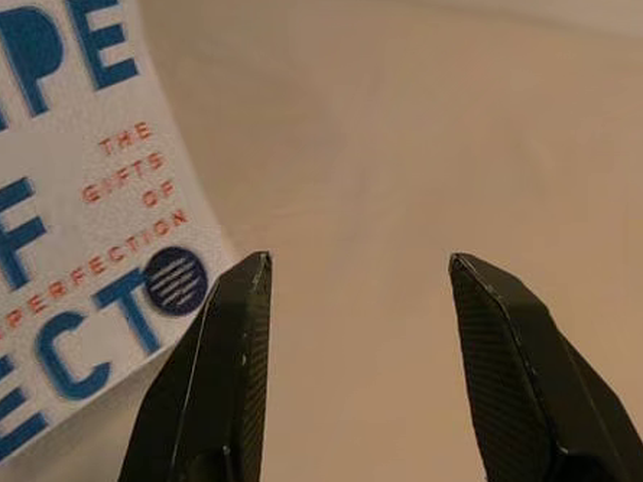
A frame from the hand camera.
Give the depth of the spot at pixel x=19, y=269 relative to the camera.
Around 242 millimetres.
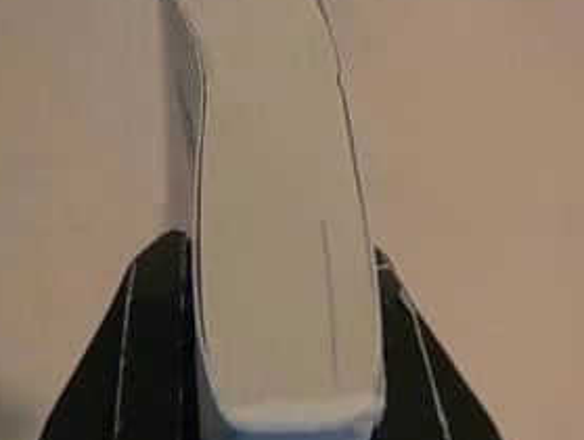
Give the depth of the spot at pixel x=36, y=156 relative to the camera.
Around 512 millimetres.
